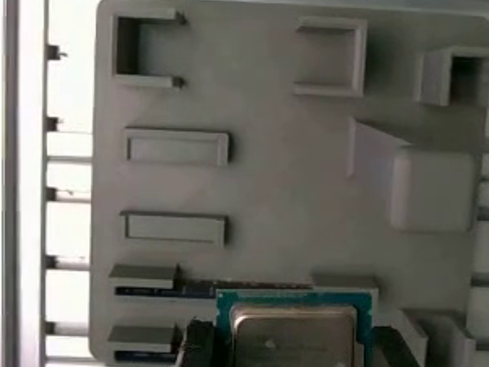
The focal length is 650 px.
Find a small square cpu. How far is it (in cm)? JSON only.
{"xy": [298, 340], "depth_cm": 15.3}
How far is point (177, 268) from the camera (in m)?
0.364
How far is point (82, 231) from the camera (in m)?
0.369
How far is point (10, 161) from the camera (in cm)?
36.2
